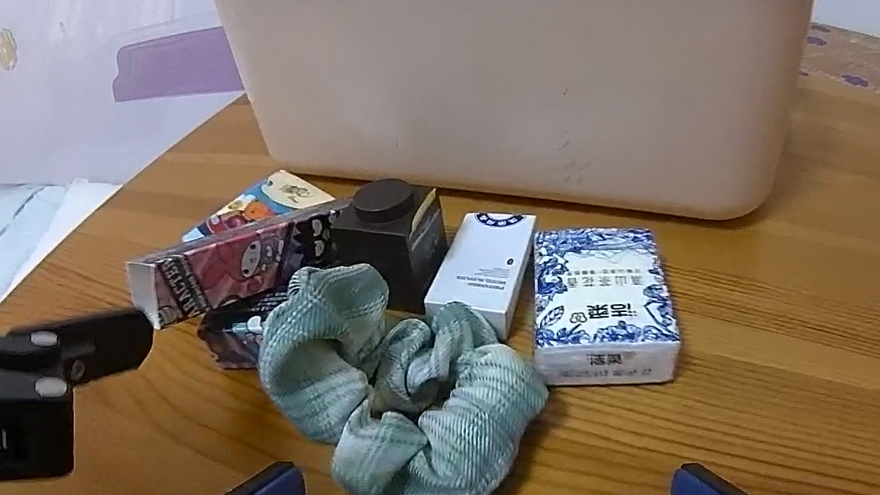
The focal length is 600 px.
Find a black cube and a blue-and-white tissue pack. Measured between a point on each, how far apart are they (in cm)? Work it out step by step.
Black cube: pixel (388, 241), depth: about 21.7 cm
Blue-and-white tissue pack: pixel (601, 306), depth: about 20.0 cm
Gap in the image plane: about 7.9 cm
Depth gap = 21.7 - 20.0 = 1.7 cm
Distance = sqrt(gap in the image plane^2 + depth gap^2) = sqrt(7.9^2 + 1.7^2) = 8.1 cm
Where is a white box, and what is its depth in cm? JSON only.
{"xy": [480, 273], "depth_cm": 23.0}
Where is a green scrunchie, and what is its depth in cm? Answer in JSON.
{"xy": [412, 394], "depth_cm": 19.2}
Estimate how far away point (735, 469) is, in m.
0.177
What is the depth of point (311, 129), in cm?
28.9
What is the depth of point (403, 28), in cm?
22.4
